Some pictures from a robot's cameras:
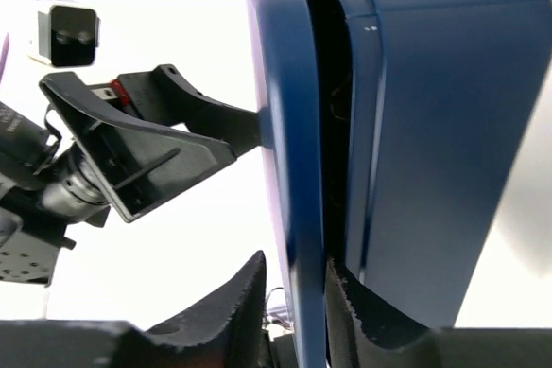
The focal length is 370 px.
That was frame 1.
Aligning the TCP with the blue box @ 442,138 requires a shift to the right.
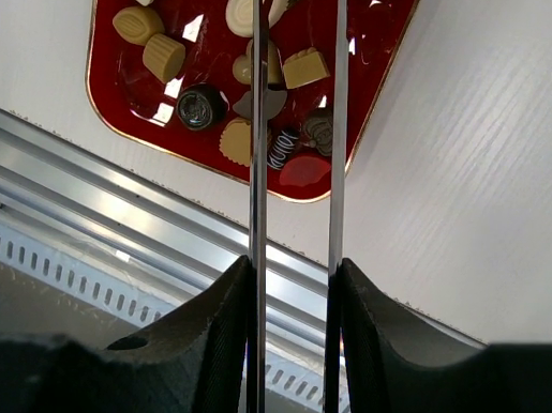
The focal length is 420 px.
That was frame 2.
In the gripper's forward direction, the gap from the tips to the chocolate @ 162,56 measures 14 centimetres.
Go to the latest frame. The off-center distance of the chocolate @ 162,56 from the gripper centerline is 8 centimetres left.
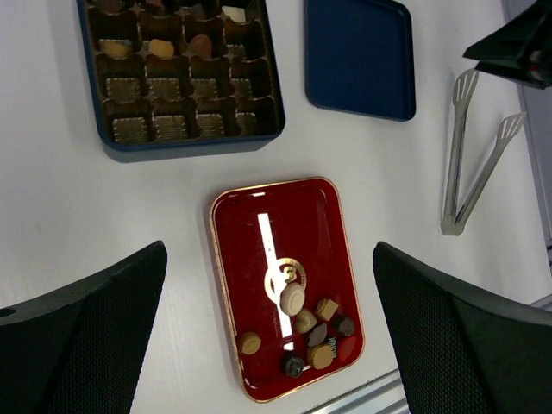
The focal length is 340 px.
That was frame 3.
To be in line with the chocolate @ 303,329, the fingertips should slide 4 centimetres right.
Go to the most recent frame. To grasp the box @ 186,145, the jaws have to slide left.
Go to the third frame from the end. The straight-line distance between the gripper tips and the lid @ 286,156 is 5 centimetres.
